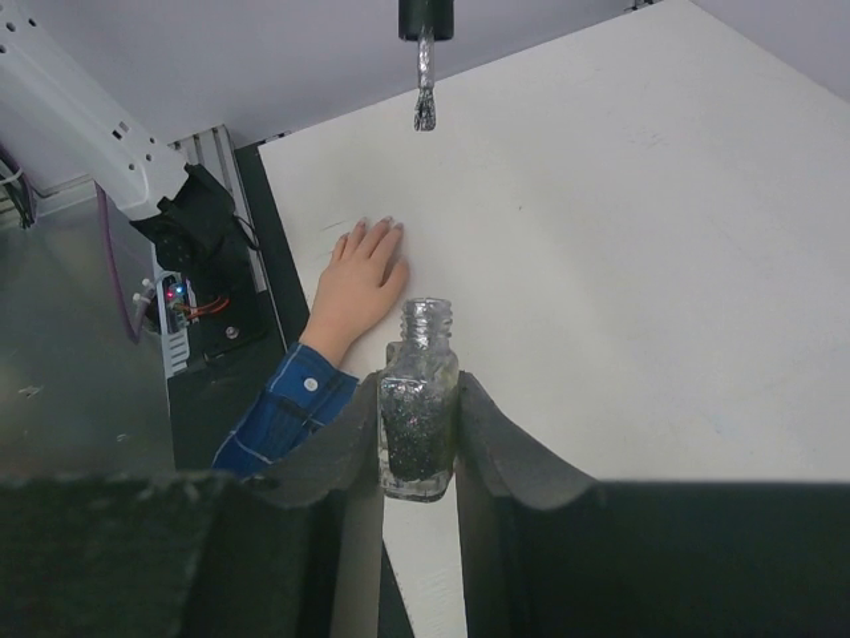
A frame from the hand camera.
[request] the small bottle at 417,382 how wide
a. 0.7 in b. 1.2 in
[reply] a
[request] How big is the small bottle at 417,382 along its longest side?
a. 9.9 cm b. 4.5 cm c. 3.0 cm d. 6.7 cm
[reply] b
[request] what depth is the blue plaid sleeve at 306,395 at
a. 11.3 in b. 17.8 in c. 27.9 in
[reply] b
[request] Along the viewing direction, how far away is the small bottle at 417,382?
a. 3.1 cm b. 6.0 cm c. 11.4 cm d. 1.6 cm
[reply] c
